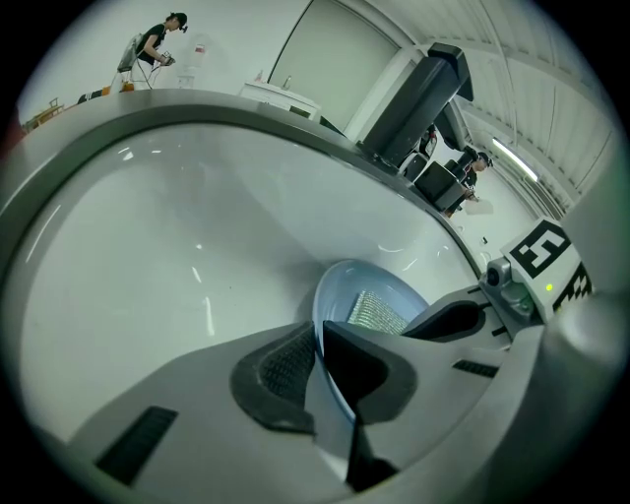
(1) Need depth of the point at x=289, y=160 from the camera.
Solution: Roughly 4.2 inches
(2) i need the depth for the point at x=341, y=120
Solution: Roughly 82.0 inches
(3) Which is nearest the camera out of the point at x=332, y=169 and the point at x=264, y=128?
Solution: The point at x=264, y=128
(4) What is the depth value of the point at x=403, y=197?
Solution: Roughly 6.8 inches
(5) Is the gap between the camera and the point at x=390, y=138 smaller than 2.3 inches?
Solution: No
